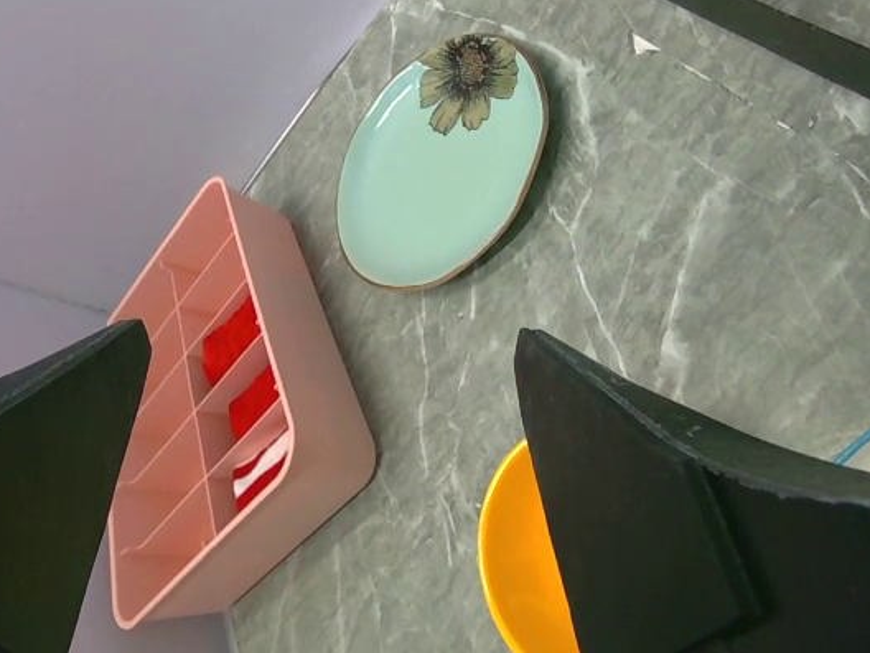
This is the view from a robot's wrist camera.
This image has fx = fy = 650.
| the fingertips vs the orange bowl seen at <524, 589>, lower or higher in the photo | Higher. |
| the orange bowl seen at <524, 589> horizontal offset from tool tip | 0.08 m to the right. |
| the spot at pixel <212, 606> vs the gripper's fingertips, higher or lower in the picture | Lower. |
